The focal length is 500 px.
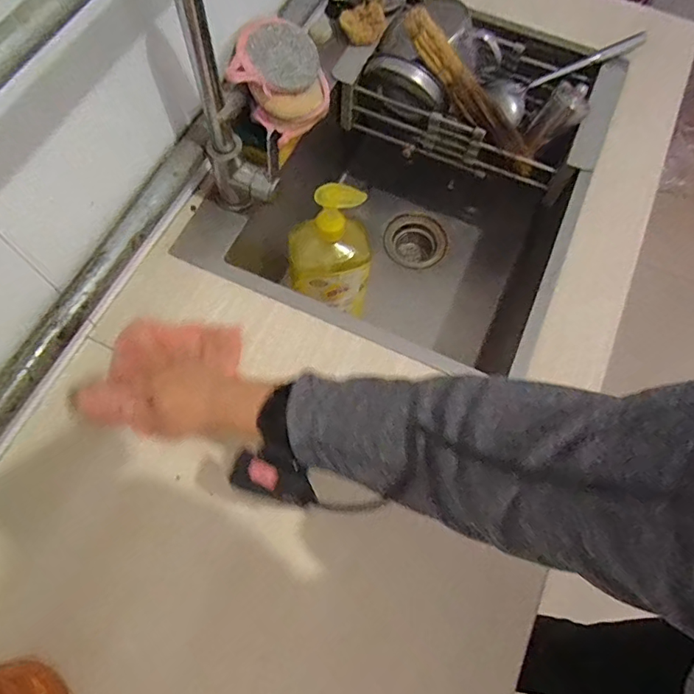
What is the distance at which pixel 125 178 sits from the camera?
509mm

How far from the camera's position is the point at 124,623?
18.19 inches

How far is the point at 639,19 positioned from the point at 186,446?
2.901 ft

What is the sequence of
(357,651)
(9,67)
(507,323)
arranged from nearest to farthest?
(9,67), (357,651), (507,323)

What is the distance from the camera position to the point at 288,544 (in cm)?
49.1

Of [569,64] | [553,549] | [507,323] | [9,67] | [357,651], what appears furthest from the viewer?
[569,64]

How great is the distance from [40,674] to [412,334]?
0.630 metres

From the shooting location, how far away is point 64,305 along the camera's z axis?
0.473 meters

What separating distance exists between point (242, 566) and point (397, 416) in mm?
259

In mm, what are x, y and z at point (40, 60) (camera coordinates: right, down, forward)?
(-232, -217, 377)

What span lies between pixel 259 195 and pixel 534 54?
0.523 metres

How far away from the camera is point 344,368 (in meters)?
0.557

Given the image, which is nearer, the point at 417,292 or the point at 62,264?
the point at 62,264

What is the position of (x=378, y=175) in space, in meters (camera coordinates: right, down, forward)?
(0.062, -0.338, 0.977)

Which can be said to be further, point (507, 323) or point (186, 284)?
point (507, 323)

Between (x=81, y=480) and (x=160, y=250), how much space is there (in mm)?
276

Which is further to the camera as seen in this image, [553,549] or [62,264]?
[62,264]

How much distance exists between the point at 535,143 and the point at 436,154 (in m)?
0.146

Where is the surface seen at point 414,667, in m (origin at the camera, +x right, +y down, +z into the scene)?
(0.062, 0.295, 0.454)

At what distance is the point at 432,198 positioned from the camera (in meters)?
0.960

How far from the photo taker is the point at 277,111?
0.597 metres

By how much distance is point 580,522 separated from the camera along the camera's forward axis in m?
0.237

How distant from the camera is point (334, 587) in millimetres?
481
